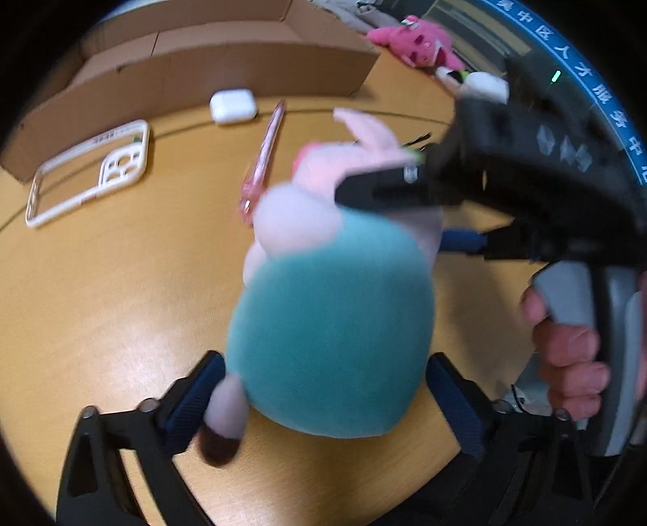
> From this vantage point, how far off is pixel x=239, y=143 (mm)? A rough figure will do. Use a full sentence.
Pixel x=239, y=143 is at a depth of 178 mm.
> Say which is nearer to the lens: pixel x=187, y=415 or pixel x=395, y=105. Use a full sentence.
Between pixel x=187, y=415 and pixel x=395, y=105, the one that comes first in depth is pixel x=187, y=415.
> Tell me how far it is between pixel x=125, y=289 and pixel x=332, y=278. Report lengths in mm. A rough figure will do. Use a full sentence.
distance from pixel x=125, y=289 to pixel x=332, y=278 is roughly 136 mm
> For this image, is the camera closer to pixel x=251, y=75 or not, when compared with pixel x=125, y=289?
no
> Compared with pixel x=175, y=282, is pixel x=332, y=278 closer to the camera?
yes
